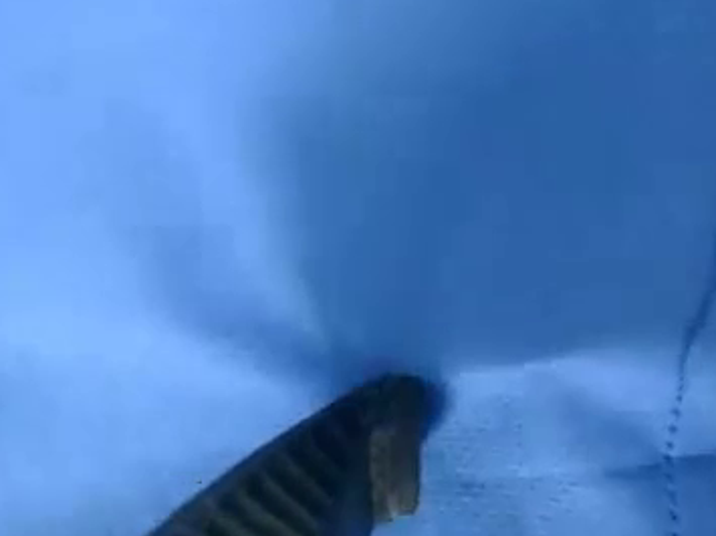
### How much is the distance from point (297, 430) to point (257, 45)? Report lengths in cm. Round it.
~5 centimetres

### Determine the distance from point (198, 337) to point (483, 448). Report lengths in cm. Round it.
About 4 centimetres apart.

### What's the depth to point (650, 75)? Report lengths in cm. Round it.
10 centimetres from the camera.

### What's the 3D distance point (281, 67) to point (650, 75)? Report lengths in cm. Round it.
Around 4 centimetres, point to point.

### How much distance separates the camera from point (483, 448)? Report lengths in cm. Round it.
Close to 12 centimetres.

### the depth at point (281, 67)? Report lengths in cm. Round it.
It's about 11 centimetres away.

